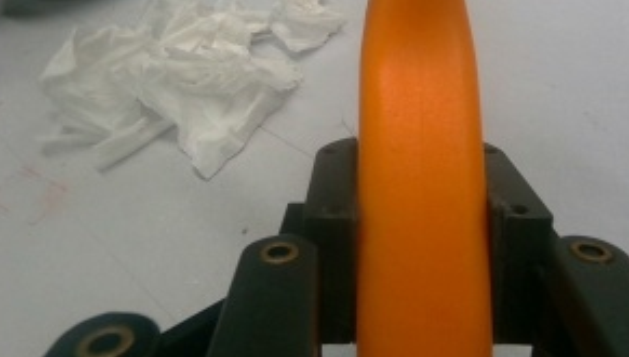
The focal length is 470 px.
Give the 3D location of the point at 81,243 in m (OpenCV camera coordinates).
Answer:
(-0.109, 0.030, 0.236)

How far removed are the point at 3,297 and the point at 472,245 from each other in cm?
22.9

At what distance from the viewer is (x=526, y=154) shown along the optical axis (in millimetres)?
197

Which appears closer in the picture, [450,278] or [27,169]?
[450,278]

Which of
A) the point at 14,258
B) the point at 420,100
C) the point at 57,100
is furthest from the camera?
the point at 57,100

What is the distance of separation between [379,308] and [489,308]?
0.059 feet

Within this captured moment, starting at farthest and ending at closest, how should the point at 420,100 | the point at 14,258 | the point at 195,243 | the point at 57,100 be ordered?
the point at 57,100
the point at 14,258
the point at 195,243
the point at 420,100

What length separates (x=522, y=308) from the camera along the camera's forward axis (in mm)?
75

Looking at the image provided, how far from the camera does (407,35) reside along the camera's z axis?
0.09m

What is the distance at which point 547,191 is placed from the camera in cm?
18.5

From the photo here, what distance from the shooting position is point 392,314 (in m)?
0.07

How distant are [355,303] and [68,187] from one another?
22.7 cm

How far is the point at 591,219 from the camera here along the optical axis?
0.17 metres

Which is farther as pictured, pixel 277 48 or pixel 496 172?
pixel 277 48

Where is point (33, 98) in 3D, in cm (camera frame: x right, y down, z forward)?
(-18.0, -5.2, 32.0)

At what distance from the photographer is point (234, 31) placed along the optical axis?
281 mm

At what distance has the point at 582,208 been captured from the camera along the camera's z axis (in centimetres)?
17.6

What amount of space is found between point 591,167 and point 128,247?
0.21 m

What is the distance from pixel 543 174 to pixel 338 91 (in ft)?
0.37

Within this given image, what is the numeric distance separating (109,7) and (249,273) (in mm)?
364

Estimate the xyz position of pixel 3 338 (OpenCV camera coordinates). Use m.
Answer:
(-0.130, 0.067, 0.216)

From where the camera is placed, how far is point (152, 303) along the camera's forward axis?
207 mm

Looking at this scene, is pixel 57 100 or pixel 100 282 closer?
pixel 100 282
